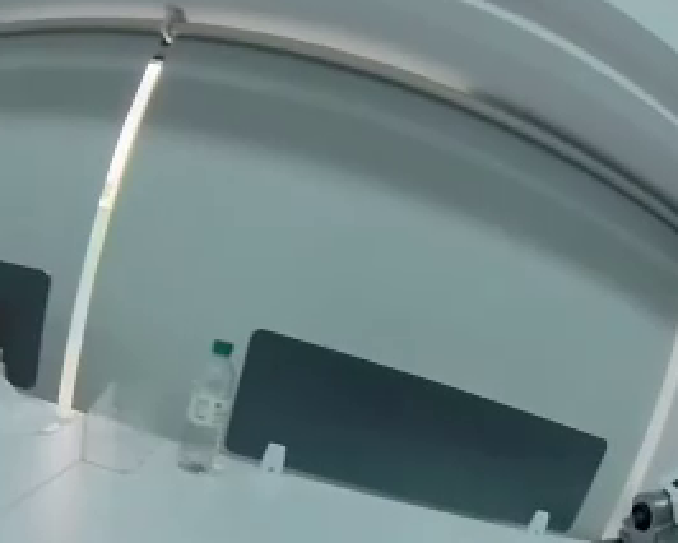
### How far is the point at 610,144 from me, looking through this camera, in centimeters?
About 104.5cm.

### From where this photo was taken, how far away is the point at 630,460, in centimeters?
I'd estimate 98.3cm.

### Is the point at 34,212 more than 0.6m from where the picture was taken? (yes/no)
Yes

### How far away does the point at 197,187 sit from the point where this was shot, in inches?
Its depth is about 39.2in.

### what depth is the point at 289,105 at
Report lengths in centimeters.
Roughly 104.9cm.

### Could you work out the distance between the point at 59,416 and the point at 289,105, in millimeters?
910mm or so.

